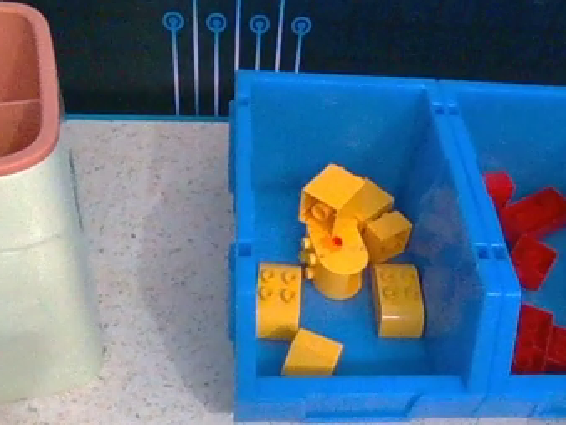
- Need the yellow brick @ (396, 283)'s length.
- 0.054 m
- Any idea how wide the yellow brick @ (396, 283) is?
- 0.036 m
